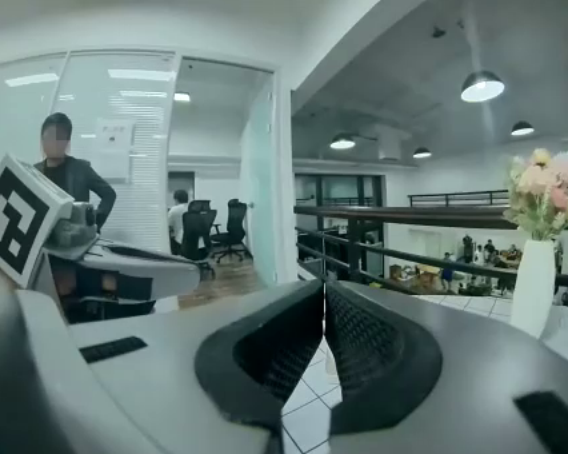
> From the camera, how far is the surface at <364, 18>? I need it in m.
0.72
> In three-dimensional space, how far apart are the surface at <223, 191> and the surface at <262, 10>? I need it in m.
3.71
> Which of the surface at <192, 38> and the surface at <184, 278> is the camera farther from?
surface at <192, 38>
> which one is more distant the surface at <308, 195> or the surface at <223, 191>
surface at <308, 195>
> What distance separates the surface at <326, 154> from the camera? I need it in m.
4.78
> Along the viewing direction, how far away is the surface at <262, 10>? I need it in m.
1.39
